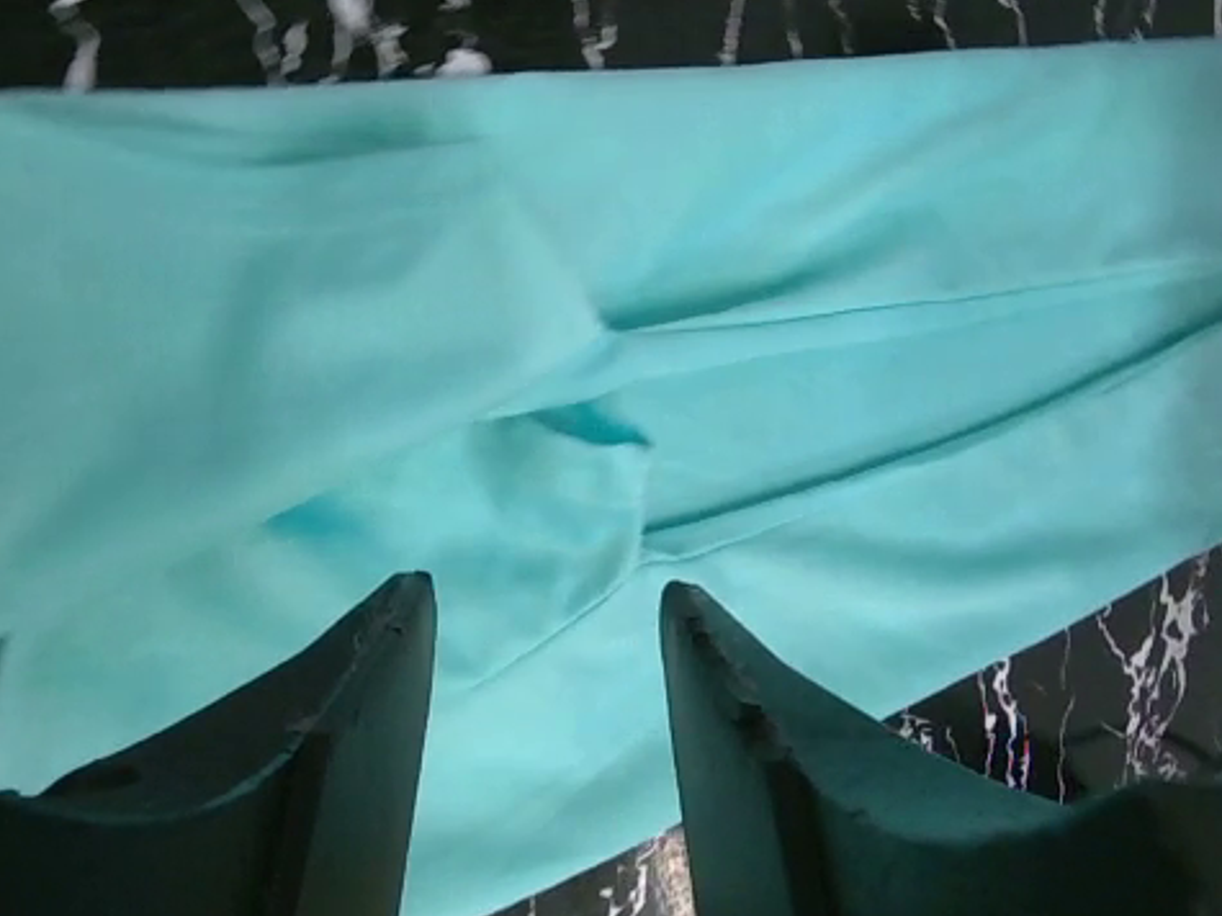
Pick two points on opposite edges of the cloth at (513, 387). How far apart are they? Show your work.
Real size ≈ 24.0 cm
Endpoints: (501, 79), (534, 891)
Size in the image = √((534 − 501)² + (891 − 79)²) = 813 px
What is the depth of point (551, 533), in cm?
28.6
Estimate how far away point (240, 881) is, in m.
0.067
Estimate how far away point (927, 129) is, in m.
0.345
